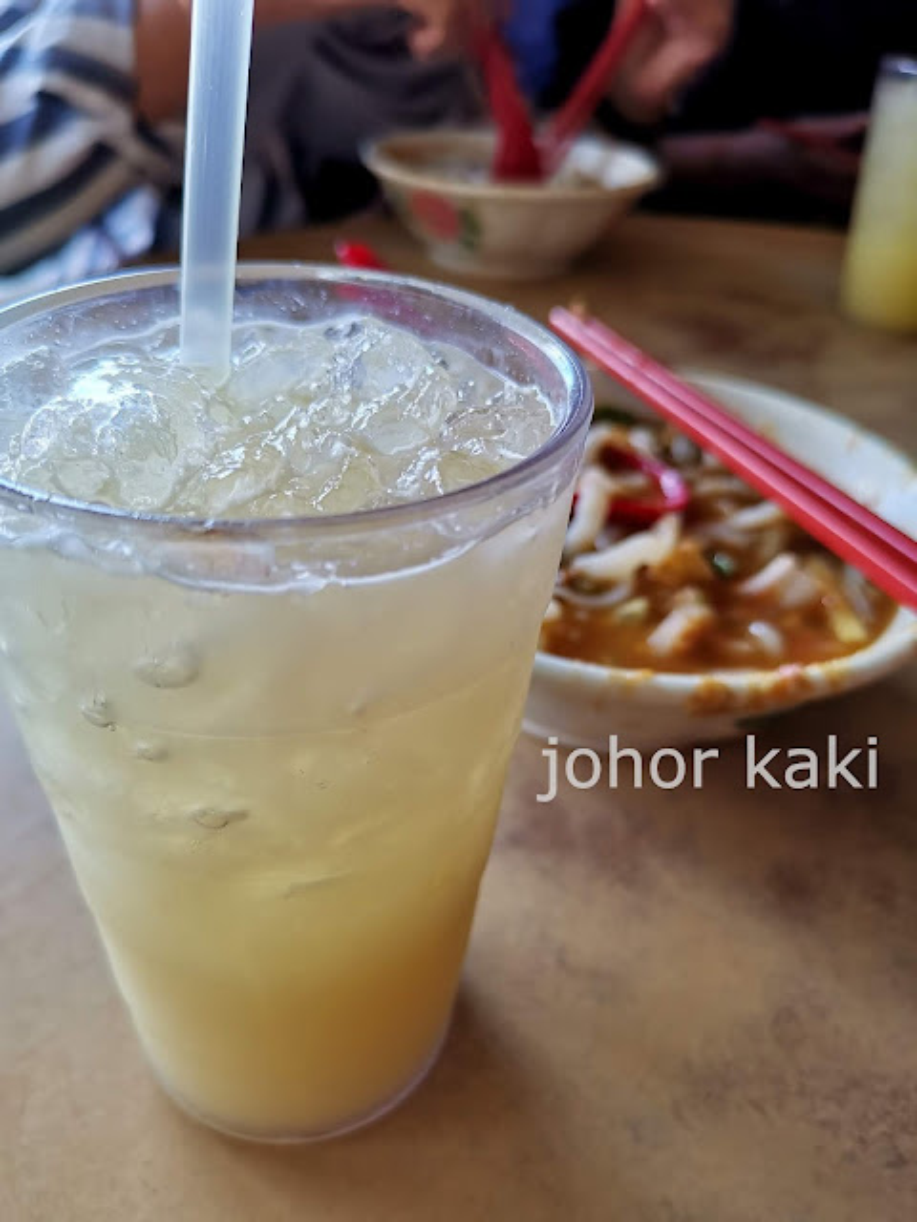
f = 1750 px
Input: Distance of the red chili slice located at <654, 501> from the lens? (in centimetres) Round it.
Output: I'd estimate 69 cm.
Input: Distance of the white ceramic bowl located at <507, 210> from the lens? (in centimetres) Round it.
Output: I'd estimate 91 cm.
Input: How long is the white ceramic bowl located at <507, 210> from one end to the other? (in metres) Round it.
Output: I'd put the white ceramic bowl located at <507, 210> at 0.15 m.
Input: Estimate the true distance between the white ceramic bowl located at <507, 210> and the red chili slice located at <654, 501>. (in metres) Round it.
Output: I get 0.27 m.
